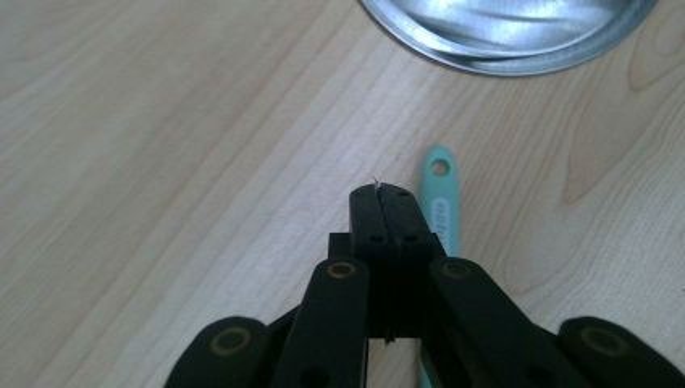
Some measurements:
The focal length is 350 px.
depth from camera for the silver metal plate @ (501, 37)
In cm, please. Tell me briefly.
Estimated at 14.7 cm.
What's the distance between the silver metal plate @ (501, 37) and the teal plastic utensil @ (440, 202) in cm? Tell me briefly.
7.6 cm or so.
